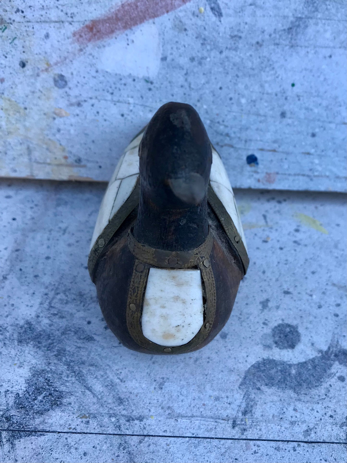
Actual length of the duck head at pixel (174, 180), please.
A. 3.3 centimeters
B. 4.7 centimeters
B

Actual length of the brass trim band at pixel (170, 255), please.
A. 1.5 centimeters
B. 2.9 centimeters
B

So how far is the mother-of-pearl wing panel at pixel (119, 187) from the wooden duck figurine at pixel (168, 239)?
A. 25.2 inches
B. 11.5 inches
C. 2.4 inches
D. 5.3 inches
C

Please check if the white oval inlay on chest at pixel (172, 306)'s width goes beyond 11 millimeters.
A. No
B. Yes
B

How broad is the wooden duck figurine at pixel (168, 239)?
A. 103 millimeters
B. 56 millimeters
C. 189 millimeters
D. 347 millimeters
B

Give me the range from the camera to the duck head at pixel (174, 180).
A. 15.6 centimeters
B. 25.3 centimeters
A

